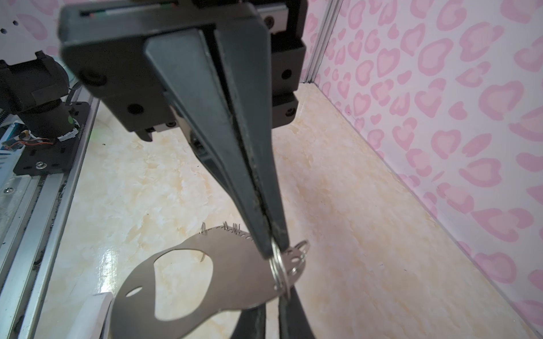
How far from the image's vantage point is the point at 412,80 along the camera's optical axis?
50.0 centimetres

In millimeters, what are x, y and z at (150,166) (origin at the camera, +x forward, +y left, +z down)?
(390, 244, -6)

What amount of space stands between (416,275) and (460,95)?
14.52 inches

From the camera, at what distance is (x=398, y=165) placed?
1.831ft

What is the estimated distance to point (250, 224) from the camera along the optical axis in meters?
0.064

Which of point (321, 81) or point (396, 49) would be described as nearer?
point (396, 49)

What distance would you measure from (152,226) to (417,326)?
1.487ft

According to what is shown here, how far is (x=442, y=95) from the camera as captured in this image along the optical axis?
44.6cm

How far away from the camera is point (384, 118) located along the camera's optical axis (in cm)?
57.8

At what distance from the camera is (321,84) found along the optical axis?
2.664 ft

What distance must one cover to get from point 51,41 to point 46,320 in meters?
0.662

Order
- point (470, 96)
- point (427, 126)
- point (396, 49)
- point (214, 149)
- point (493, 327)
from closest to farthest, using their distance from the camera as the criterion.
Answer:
point (214, 149), point (493, 327), point (470, 96), point (427, 126), point (396, 49)

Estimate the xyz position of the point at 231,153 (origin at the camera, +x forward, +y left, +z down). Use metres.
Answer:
(0.065, 0.014, -0.005)

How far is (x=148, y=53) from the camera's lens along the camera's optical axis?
6.5 centimetres

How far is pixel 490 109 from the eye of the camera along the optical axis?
37.9 cm

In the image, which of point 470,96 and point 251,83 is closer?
point 251,83

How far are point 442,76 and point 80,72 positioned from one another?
619mm

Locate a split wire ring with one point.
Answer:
(280,272)
